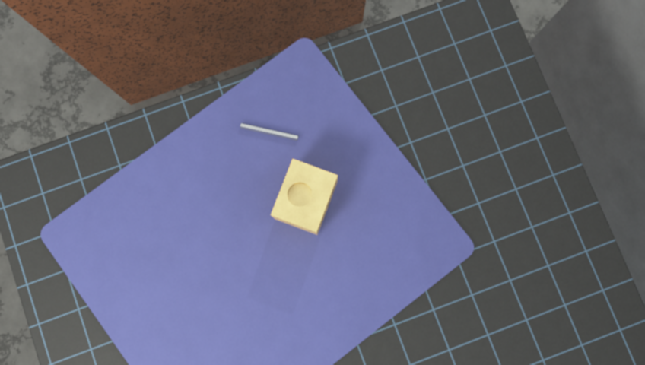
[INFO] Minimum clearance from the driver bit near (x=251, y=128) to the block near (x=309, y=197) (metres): 0.031
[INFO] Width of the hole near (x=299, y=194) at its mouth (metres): 0.026
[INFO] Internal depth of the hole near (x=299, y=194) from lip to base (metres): 0.010
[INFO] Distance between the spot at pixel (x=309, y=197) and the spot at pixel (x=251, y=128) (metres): 0.118
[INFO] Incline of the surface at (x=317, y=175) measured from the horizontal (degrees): 0
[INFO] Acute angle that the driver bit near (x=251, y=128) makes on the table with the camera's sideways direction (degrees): 13
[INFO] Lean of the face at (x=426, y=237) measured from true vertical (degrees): 90
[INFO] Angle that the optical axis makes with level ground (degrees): 82
